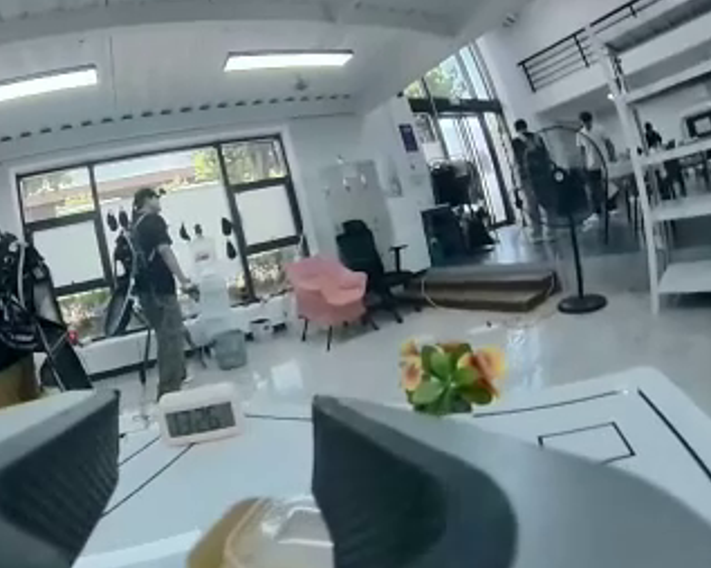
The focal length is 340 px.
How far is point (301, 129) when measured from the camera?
3.93 meters

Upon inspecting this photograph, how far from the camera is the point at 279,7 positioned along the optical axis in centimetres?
203.9

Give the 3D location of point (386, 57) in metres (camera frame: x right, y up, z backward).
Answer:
(0.513, 2.469, -3.469)

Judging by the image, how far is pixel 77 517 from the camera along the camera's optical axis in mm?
56

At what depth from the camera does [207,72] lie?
8.518 feet

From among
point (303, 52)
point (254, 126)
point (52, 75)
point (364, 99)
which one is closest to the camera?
point (52, 75)

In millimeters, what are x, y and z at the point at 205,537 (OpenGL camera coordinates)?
(-106, -222, -242)

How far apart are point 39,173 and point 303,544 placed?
13.271 ft

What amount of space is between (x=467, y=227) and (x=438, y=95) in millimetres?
1798

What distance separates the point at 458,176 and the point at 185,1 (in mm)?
3921

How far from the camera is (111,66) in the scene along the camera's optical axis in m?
1.87

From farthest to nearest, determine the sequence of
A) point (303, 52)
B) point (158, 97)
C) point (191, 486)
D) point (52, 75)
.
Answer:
1. point (158, 97)
2. point (303, 52)
3. point (52, 75)
4. point (191, 486)

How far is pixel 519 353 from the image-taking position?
2.35m

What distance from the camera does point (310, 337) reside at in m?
3.52

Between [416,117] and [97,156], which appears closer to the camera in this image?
[97,156]

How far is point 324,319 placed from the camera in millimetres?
3252

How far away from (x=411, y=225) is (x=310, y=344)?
2167 mm

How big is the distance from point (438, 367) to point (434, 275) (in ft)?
12.17

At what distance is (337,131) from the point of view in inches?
164.37

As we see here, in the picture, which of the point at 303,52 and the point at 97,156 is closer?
the point at 303,52

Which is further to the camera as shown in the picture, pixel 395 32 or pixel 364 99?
pixel 364 99

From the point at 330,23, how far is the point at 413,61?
146.1 cm

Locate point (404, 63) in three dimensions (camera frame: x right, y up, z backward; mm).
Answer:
(712, 2412, -3550)
